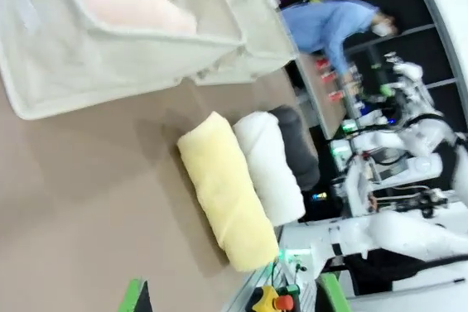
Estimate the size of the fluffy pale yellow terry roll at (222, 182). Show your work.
True size ≈ 20.9 cm
Endpoints: (199, 125), (257, 267)
Size in the image = √((257 − 199)² + (267 − 125)²) = 153 px
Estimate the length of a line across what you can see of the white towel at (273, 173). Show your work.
True size ≈ 20.6 cm
Endpoints: (252, 114), (290, 221)
Size in the image = √((290 − 252)² + (221 − 114)²) = 114 px
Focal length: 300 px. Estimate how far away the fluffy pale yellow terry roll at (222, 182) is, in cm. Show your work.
Distance from the camera = focal length × true size / size in the image = 300 × 20.9 / 153 = 41.0 cm
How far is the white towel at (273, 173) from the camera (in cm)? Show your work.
Distance from the camera = focal length × true size / size in the image = 300 × 20.6 / 114 = 54.2 cm
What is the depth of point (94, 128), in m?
0.30
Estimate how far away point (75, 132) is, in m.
0.28
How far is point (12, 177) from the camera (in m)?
0.22
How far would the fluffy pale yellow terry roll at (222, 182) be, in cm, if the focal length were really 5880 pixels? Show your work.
Distance from the camera = focal length × true size / size in the image = 5880 × 20.9 / 153 = 803.2 cm
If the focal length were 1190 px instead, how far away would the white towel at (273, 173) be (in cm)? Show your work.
Distance from the camera = focal length × true size / size in the image = 1190 × 20.6 / 114 = 215.0 cm
